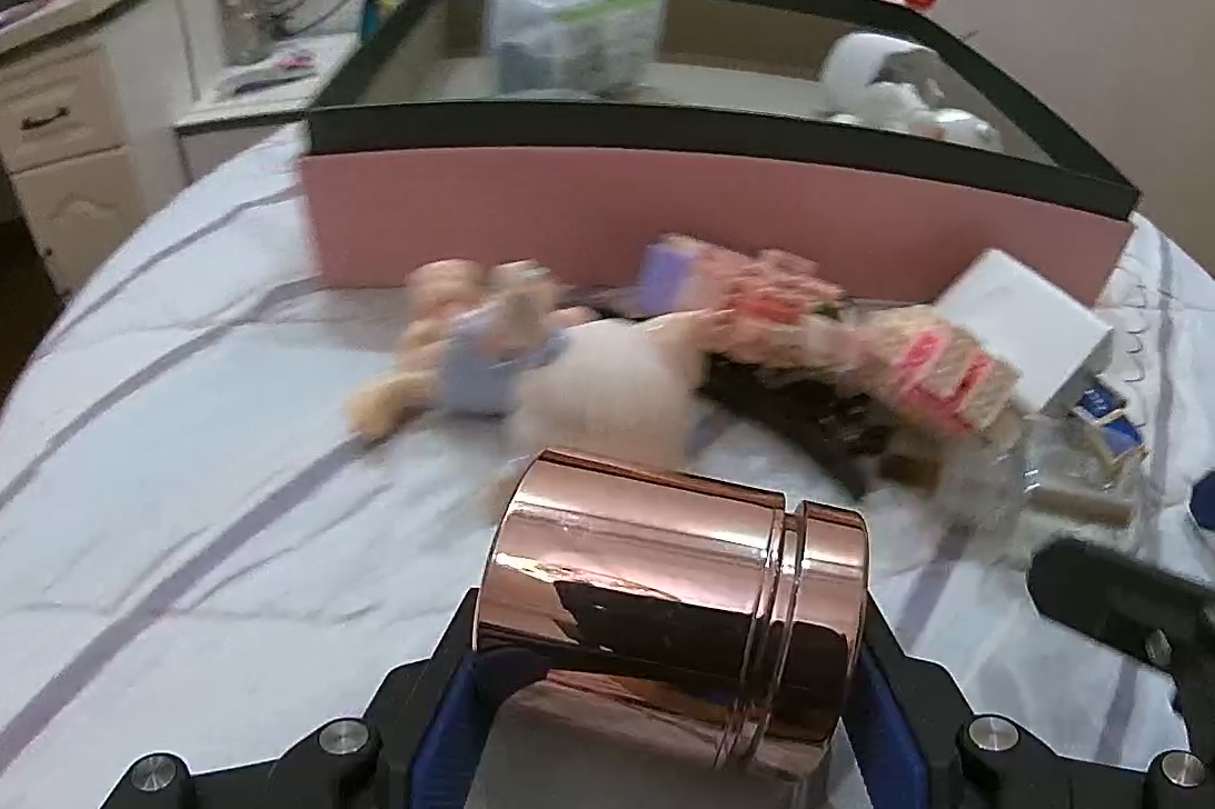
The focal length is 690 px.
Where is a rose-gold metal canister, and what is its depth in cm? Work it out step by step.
Position in the image: (691, 615)
Opposite edges: (487, 565), (855, 656)
Size in the image = √((855 - 487)² + (656 - 565)²) = 379 px
Physical size ≈ 5.3 cm
Distance from the camera = focal length × physical size / size in the image = 690 × 5.3 / 379 = 9.6 cm
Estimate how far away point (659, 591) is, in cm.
9.2
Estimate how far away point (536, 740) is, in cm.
11.3
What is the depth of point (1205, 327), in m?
0.248
